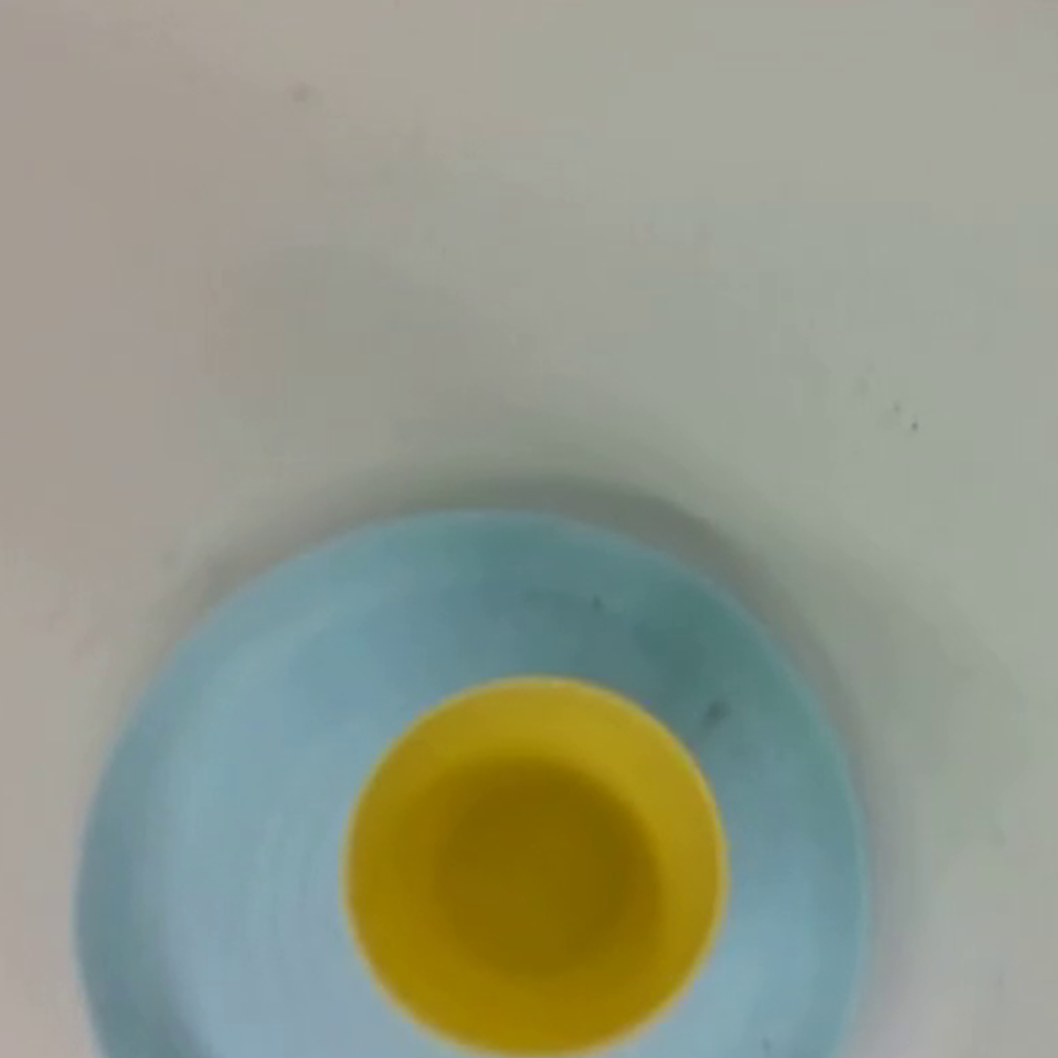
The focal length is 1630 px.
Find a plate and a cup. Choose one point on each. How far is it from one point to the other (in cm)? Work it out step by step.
Plate: at (206, 881), depth ≈ 40.5 cm
Cup: at (541, 862), depth ≈ 39.6 cm
Difference across the image ≈ 8.4 cm
Depth difference = 40.5 − 39.6 = 0.9 cm
Total distance = √(difference across the image² + depth difference²) = √(8.4² + 0.9²) = 8.4 cm
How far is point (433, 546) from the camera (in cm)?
41.8
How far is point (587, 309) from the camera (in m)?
0.43
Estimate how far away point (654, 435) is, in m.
0.43
